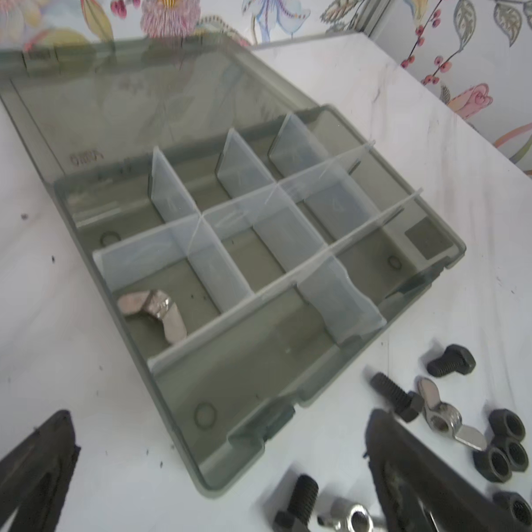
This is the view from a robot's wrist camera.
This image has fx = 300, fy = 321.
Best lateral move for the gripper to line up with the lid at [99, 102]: left.
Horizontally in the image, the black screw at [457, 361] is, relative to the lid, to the right.
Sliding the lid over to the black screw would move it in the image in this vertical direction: down.
